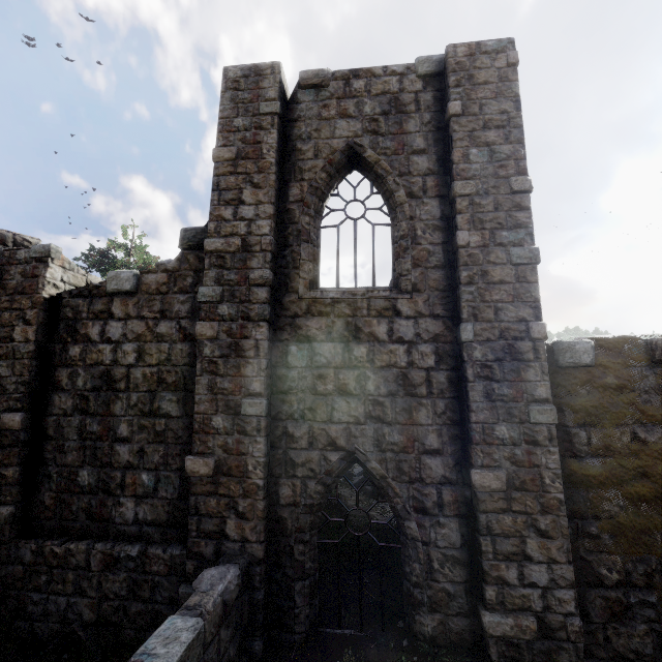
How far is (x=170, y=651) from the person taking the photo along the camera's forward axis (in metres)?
3.39

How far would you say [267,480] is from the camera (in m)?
5.65

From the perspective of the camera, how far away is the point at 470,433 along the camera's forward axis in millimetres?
5352

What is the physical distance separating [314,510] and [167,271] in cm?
538

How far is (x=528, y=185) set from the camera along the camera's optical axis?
586 centimetres

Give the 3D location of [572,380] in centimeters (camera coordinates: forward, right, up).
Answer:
(557, 406, -83)

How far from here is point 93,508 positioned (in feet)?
20.1

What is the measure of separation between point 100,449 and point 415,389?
5.99 meters

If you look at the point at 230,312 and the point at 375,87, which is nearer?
the point at 230,312

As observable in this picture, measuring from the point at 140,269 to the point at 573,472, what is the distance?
22873 mm

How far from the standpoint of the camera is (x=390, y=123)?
267 inches

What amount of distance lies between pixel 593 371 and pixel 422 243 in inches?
143

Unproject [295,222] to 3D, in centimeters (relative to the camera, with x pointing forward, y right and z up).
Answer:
(661, -71, 216)

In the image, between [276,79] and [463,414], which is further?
[276,79]

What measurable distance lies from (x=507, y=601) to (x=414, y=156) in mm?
7702

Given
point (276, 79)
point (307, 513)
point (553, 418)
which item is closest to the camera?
point (553, 418)

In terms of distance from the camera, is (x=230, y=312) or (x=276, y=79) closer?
(x=230, y=312)

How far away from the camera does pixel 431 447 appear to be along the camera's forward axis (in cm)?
561

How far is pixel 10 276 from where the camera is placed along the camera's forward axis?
22.5 ft

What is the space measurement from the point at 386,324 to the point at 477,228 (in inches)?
92.0

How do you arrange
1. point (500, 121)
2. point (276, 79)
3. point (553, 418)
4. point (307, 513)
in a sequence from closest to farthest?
point (553, 418)
point (307, 513)
point (500, 121)
point (276, 79)

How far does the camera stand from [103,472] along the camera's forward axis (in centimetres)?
620

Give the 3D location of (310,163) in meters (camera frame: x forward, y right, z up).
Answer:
(6.82, -0.42, 3.44)
